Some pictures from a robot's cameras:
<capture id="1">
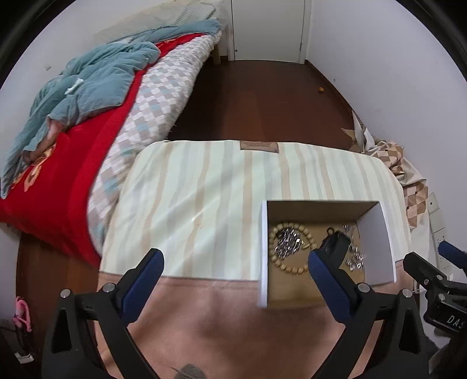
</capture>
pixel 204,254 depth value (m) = 0.236
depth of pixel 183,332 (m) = 0.188
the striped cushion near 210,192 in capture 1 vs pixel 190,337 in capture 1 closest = pixel 190,337 in capture 1
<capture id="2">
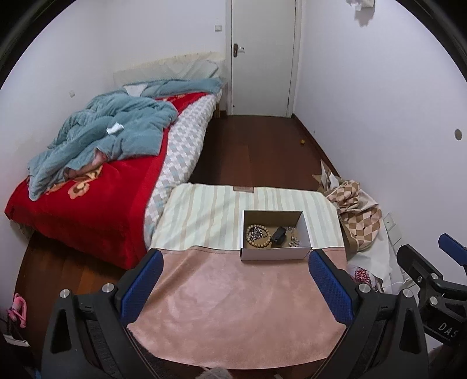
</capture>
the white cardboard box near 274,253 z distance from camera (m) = 0.425
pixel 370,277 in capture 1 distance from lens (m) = 0.196
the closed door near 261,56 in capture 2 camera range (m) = 1.699
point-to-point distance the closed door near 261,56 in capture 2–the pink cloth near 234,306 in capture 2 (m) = 2.451
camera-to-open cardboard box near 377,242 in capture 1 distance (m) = 0.193
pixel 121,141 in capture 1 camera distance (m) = 0.335
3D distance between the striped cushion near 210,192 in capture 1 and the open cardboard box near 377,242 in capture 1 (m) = 0.271
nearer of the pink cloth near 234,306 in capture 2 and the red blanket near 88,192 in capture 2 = pink cloth
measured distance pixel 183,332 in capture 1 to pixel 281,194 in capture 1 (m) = 0.258
